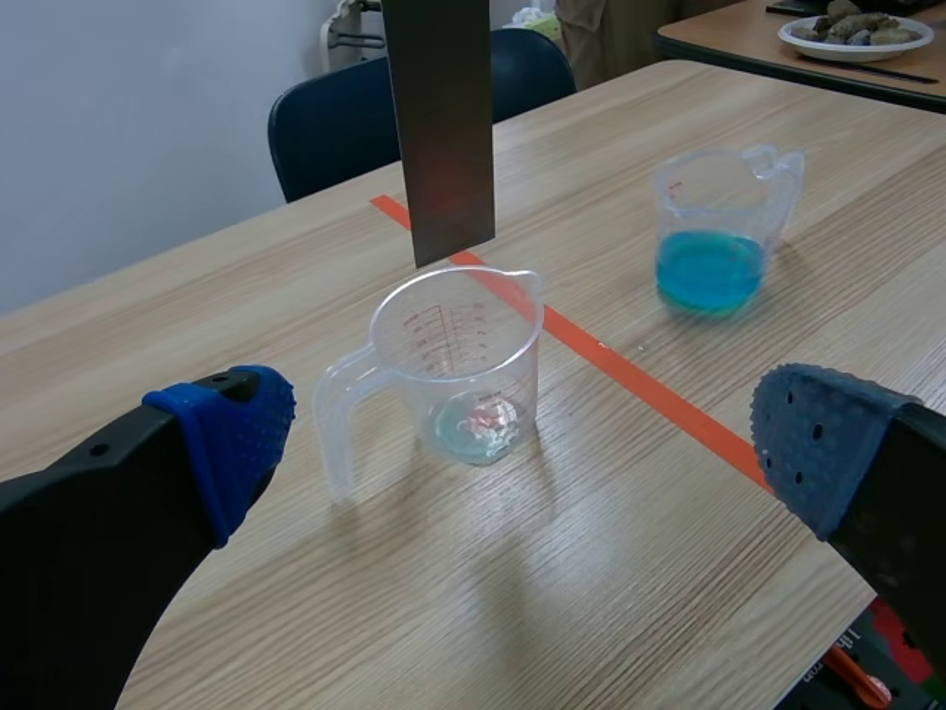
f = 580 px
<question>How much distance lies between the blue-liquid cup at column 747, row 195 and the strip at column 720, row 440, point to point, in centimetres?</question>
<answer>20 centimetres</answer>
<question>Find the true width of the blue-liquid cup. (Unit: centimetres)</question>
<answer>8 centimetres</answer>
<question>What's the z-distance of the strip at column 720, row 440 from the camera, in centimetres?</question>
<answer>34 centimetres</answer>
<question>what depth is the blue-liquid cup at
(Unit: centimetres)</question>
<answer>43 centimetres</answer>
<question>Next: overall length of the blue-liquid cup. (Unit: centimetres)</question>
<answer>12 centimetres</answer>
